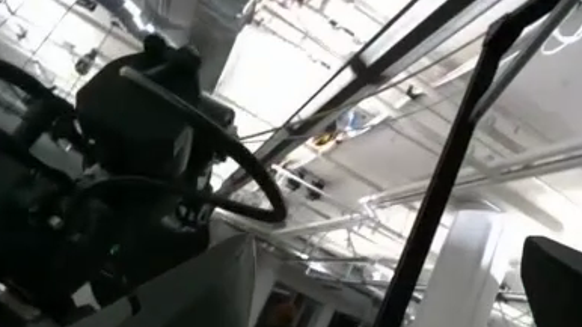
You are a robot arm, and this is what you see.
The image puts the surface at (333, 211) at a depth of 5.5 meters.
The image puts the surface at (507, 201) at a depth of 4.3 meters.
The image puts the surface at (273, 296) at a depth of 5.0 meters.
The image puts the surface at (403, 151) at a depth of 4.4 meters.
The image puts the surface at (395, 97) at a depth of 3.8 meters.
The image puts the surface at (263, 95) at a depth of 4.5 meters.
In this image, the depth of the surface at (486, 201) is roughly 4.4 meters.
